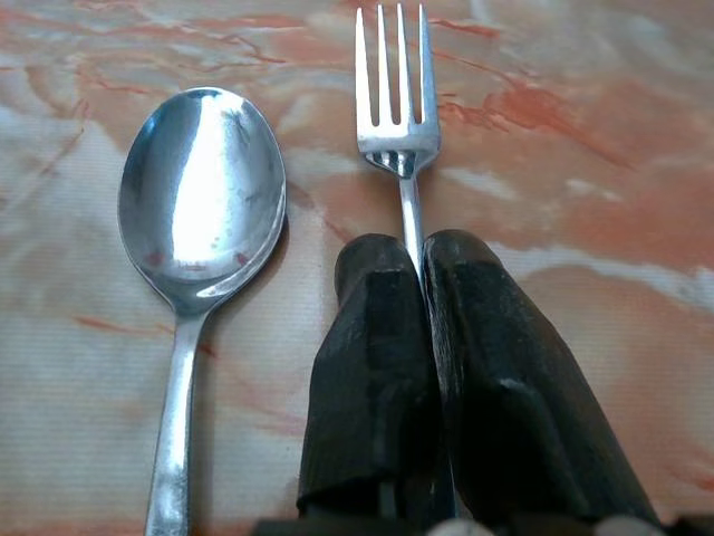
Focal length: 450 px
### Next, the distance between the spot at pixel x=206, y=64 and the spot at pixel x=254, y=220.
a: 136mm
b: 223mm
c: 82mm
c: 82mm

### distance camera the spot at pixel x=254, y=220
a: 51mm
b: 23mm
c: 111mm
c: 111mm

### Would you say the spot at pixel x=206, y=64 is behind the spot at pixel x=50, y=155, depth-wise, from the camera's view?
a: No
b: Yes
b: Yes

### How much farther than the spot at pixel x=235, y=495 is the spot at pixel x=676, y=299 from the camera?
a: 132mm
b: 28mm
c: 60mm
b: 28mm

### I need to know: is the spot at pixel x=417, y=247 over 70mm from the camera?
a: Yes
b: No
a: Yes

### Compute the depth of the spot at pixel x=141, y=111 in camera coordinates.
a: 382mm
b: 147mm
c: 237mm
b: 147mm

